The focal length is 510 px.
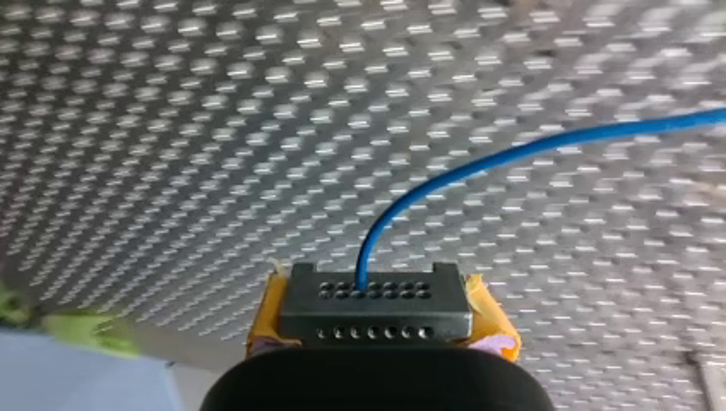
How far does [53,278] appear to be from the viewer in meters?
0.445

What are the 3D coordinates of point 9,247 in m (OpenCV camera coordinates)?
(-0.297, 0.023, 0.431)

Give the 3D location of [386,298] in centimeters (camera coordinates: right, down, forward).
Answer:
(0.5, 1.8, 11.7)

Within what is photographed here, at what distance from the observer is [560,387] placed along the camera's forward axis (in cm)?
36.4

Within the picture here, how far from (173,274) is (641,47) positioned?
1.109 feet

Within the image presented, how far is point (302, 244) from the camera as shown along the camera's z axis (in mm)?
332

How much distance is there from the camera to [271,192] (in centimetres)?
30.8

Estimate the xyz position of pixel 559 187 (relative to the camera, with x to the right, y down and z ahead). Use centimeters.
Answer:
(9.6, -1.6, 25.5)

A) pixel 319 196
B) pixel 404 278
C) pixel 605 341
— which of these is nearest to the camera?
pixel 404 278

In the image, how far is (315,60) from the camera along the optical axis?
0.793ft

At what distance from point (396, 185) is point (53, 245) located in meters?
0.296

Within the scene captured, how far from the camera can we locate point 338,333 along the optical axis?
0.115 m

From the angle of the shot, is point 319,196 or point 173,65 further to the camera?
point 319,196

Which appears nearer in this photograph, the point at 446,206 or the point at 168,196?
the point at 446,206

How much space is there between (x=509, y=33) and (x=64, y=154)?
0.928 ft

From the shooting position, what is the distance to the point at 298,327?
11.3cm

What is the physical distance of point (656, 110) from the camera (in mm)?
217

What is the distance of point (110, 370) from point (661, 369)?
51.0 cm

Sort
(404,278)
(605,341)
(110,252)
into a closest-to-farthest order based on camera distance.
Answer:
(404,278) < (605,341) < (110,252)

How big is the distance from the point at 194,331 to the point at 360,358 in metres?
0.402

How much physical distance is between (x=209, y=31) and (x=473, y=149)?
13.8 centimetres

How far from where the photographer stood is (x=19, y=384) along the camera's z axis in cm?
57.6
